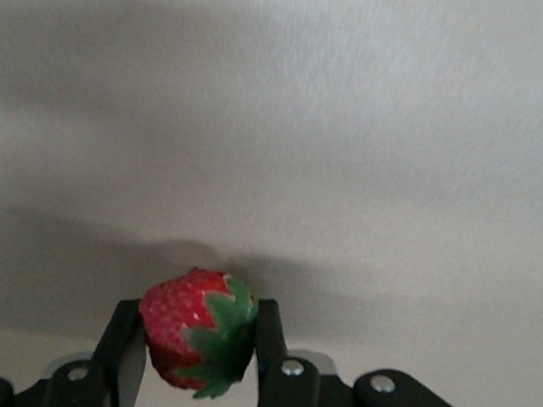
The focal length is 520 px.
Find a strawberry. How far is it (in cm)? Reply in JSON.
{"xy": [197, 315], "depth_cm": 13.1}
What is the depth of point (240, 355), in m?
0.134
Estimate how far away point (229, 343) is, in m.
0.131
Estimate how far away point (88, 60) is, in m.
0.148
